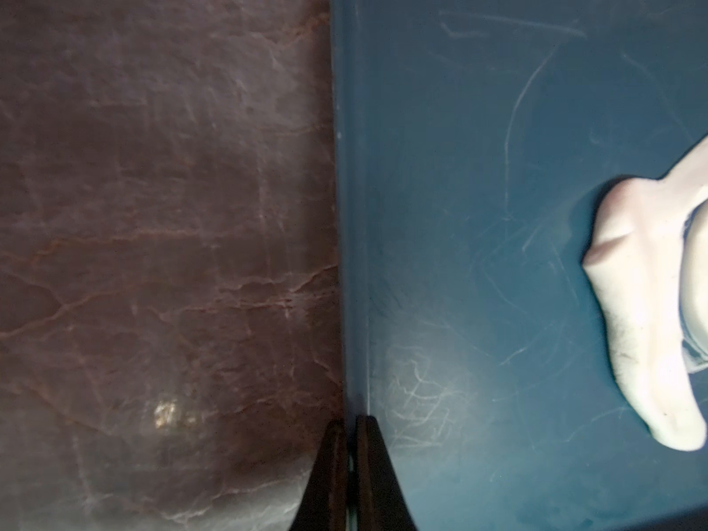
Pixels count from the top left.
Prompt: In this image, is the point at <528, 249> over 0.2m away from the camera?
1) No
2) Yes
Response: 1) No

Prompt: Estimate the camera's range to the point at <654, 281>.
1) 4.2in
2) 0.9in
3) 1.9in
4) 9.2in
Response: 1) 4.2in

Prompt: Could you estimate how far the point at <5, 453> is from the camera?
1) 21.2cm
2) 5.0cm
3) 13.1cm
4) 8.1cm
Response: 4) 8.1cm

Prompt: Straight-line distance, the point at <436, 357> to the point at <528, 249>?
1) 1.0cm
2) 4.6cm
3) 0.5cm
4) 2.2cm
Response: 2) 4.6cm

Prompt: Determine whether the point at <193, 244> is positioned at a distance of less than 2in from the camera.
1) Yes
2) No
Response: 2) No

